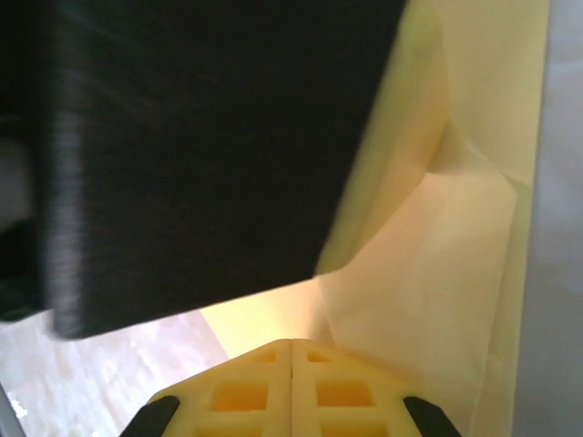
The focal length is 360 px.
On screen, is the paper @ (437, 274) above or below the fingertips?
above
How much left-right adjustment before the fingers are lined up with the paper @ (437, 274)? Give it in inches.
1.2 inches right
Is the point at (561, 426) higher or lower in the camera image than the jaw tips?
lower
